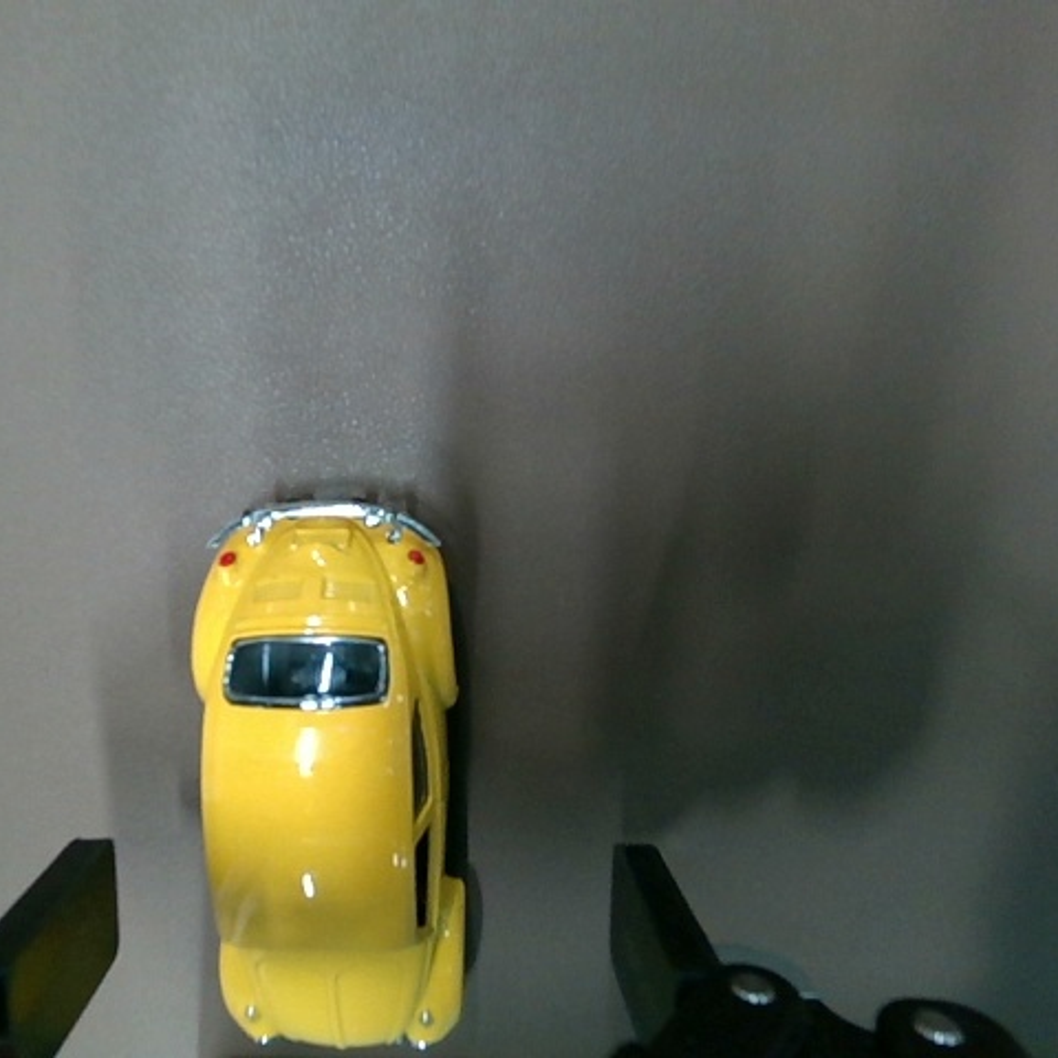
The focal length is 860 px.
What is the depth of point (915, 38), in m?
0.130
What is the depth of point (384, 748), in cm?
12.9
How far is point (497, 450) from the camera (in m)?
0.149
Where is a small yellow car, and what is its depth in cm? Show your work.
Position in the image: (322, 638)
Edges: (200, 781), (447, 772)
Span in pixels = sqrt((447 - 200)^2 + (781 - 772)^2) = 247 px
Actual span: about 3.9 cm
Depth = focal length * actual span / span in pixels = 860 * 3.9 / 247 = 13.6 cm
